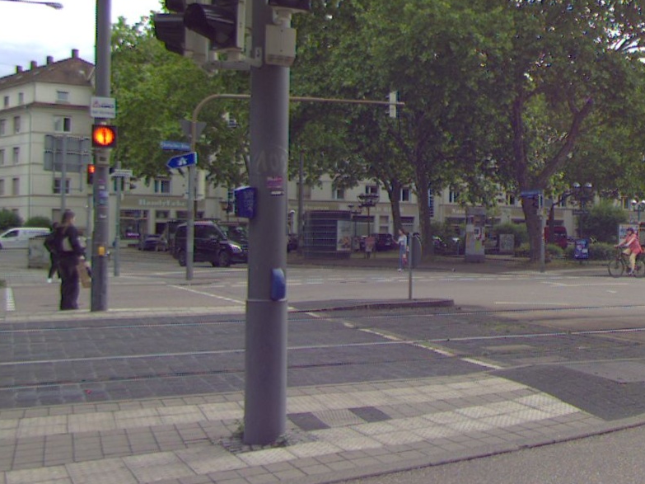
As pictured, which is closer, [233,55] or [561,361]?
[233,55]

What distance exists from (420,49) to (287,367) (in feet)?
79.1

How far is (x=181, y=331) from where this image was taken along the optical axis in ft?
39.4

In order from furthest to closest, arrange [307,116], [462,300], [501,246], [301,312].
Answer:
[501,246] → [307,116] → [462,300] → [301,312]

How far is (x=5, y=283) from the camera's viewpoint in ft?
78.3

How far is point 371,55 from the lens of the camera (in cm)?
3346

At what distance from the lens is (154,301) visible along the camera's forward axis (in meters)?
17.3

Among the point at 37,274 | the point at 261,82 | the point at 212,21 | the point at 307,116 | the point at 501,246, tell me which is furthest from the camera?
the point at 501,246

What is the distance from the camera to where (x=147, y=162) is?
59.2 metres

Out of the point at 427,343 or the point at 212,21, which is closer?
the point at 212,21

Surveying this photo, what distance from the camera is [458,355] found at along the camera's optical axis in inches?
353

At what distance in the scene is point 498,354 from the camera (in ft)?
29.4

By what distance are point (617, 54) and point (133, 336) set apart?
25516 millimetres

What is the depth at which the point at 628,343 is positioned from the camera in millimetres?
9835

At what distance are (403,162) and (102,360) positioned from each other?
45.3 meters

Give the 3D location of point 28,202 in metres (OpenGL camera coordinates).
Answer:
(-28.10, 3.81, -86.37)

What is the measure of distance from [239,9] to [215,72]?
0.53 m

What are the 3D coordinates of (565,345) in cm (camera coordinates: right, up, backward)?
(295, -122, -960)

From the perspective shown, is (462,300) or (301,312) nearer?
(301,312)

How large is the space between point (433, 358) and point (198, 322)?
4880mm

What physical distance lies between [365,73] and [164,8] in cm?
3308

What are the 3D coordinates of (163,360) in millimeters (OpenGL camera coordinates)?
(-1652, -1221, -9224)

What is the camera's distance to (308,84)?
133ft
